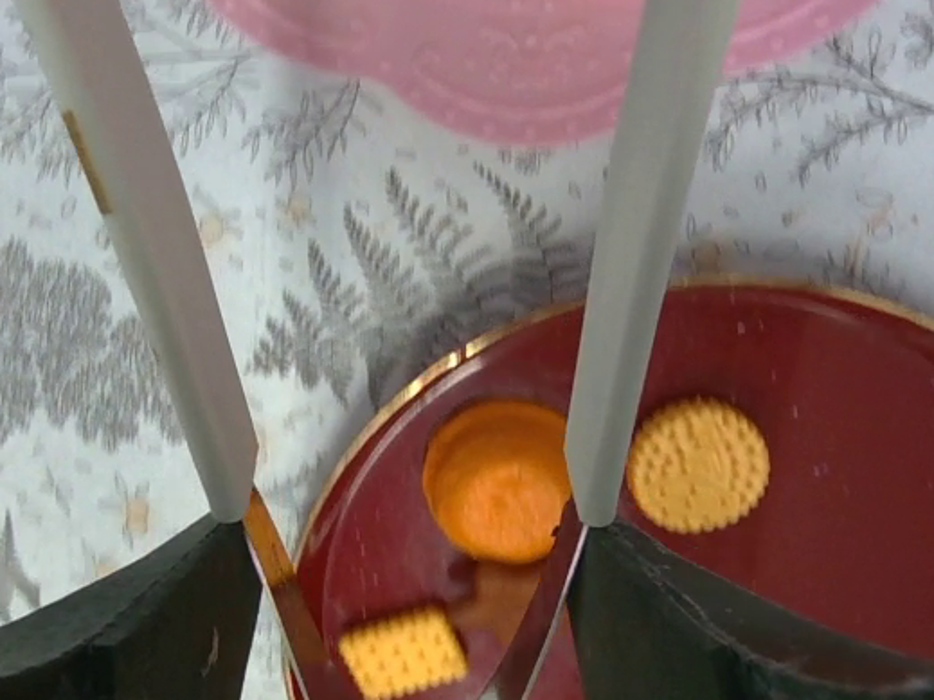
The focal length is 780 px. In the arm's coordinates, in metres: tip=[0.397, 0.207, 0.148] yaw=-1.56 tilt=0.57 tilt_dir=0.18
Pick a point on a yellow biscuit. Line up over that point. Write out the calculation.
Yellow biscuit: at (697, 466)
Where the gripper would land: (454, 360)
Gap right in the picture ≈ 0.085 m
Gap up in the picture ≈ -0.039 m
Picture right, in the arm's axes = (cos(yaw), sin(yaw)) = (cos(-1.56), sin(-1.56)) = (0.011, -1.000)
Picture up, in the arm's axes = (-sin(yaw), cos(yaw)) = (1.000, 0.011)
Move = gap right × picture right + gap up × picture up = 0.085 × (0.011, -1.000) + (-0.039) × (1.000, 0.011) = (-0.038, -0.085) m
Goal = tip + move = (0.397, 0.207) + (-0.038, -0.085) = (0.359, 0.122) m
Distance to move = √((-0.038)² + (-0.085)²) = 0.093 m
Lined up before the move (within 0.02 m)? 0.093 ≥ 0.02, so no
